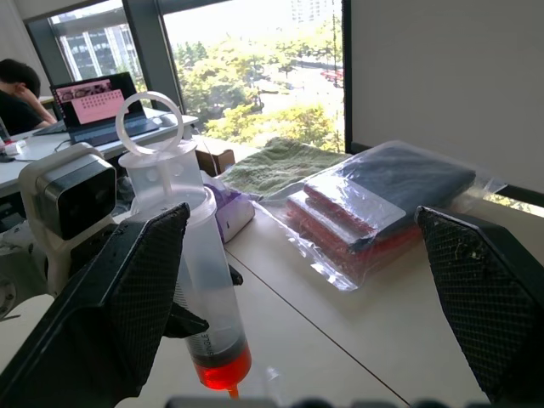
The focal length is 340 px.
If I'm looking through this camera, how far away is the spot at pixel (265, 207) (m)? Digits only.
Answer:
0.583
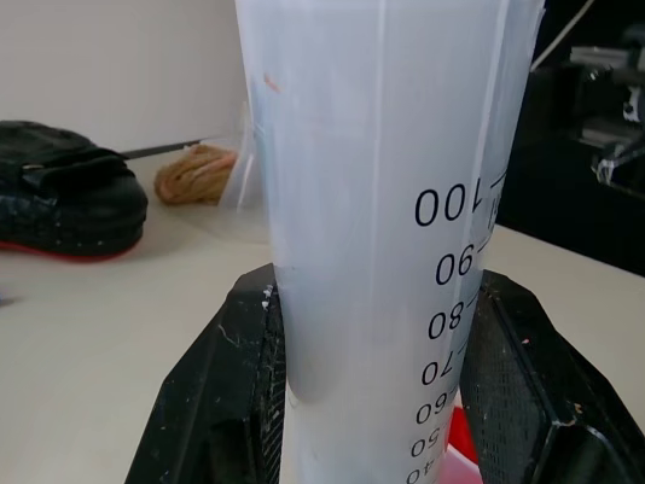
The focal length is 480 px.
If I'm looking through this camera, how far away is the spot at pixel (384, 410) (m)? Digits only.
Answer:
0.082
